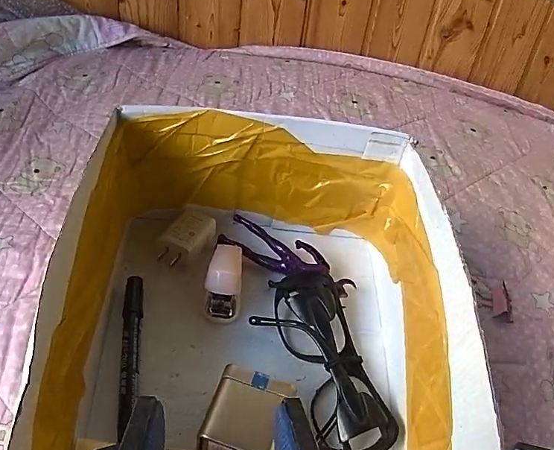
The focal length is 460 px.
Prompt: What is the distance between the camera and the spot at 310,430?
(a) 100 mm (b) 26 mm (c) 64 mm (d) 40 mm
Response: (a) 100 mm

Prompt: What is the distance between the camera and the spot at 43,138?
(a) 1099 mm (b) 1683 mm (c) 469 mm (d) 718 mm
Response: (c) 469 mm

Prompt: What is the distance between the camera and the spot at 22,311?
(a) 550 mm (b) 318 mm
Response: (b) 318 mm

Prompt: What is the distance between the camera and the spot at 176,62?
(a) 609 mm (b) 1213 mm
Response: (a) 609 mm

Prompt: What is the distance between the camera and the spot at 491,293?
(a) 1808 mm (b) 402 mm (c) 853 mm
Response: (b) 402 mm

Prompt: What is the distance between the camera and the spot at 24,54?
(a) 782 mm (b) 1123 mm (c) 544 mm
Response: (c) 544 mm

